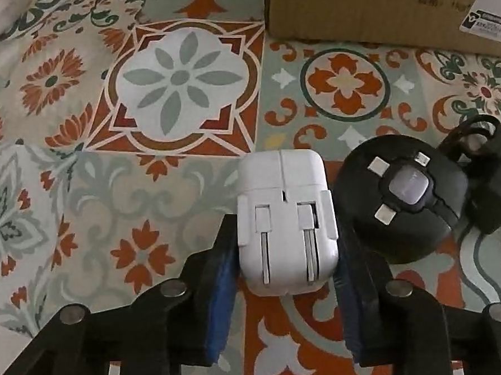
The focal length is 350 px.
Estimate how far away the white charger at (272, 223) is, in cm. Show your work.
Real span ≈ 2.9 cm
Edge pixels: (237, 226), (335, 218)
Apparent span = √((335 - 237)² + (226 - 218)²) = 98 px
Depth = focal length × real span / apparent span = 350 × 2.9 / 98 = 10.4 cm
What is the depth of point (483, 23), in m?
0.182
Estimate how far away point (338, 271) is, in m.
0.095
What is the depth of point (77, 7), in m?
0.233
